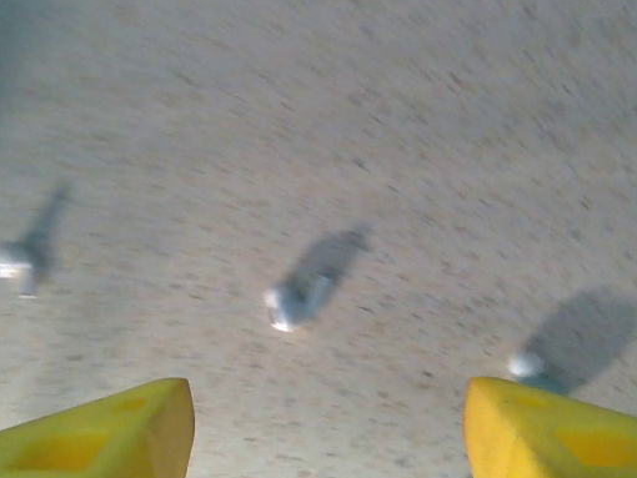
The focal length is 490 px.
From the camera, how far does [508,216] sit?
209mm

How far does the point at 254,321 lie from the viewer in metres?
0.236

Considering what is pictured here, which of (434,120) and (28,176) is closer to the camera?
(434,120)

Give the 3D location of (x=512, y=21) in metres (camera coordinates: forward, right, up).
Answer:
(0.219, 0.089, 0.100)

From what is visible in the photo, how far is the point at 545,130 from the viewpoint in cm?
20.9

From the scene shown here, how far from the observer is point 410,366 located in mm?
213

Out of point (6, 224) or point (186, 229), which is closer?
point (186, 229)

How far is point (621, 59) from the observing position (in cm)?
20.4

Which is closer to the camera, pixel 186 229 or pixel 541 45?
pixel 541 45

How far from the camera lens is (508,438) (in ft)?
0.241

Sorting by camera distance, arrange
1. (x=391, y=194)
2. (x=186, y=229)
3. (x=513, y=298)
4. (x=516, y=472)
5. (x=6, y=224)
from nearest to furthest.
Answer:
1. (x=516, y=472)
2. (x=513, y=298)
3. (x=391, y=194)
4. (x=186, y=229)
5. (x=6, y=224)

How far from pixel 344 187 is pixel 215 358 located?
10.3 cm

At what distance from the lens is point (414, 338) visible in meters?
0.214

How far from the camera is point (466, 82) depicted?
8.72 inches

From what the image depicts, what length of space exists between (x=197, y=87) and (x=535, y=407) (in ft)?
0.775

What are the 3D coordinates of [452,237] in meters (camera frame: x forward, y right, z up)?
(0.215, 0.059, 0.001)

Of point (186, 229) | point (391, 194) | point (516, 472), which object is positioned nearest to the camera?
point (516, 472)

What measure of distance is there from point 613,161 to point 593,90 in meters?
0.032

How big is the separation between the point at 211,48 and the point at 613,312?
23.1cm

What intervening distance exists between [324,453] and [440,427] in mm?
52

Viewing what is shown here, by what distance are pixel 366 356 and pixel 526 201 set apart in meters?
0.097

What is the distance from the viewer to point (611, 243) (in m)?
0.197

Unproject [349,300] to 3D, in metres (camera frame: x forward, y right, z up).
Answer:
(0.224, 0.014, -0.028)
